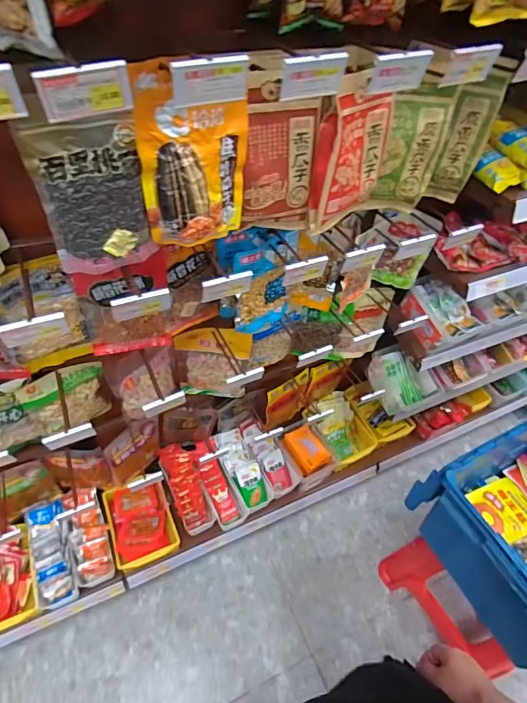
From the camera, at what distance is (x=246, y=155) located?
578mm

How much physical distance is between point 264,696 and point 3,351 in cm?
119.9

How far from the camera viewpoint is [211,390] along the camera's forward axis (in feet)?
3.774

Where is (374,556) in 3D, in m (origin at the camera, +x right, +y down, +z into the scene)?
(0.399, 0.737, 1.494)

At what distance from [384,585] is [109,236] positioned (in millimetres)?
1430

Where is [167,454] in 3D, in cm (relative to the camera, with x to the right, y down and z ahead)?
(-30.6, 32.7, 132.1)

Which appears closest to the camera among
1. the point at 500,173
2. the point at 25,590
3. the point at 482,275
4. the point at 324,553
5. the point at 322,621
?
the point at 500,173

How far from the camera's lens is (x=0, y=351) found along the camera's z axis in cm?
74.8

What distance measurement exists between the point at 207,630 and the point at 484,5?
5.045 feet

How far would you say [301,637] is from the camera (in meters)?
1.281

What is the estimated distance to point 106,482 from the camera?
49.63 inches

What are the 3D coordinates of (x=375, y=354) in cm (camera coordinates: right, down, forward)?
(34.6, 0.9, 128.7)

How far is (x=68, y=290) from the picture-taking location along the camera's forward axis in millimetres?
748

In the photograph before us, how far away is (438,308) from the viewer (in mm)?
1082

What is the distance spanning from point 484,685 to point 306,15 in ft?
3.013

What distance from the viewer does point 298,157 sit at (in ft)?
2.013

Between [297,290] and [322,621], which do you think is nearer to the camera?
[297,290]

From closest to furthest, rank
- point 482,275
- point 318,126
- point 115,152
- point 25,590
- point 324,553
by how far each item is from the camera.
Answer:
point 115,152, point 318,126, point 482,275, point 25,590, point 324,553

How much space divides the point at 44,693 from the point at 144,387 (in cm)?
95.0

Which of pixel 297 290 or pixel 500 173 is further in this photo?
pixel 297 290

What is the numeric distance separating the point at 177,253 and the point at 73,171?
0.303 m

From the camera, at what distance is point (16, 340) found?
55.2 centimetres

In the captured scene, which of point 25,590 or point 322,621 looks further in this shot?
point 322,621
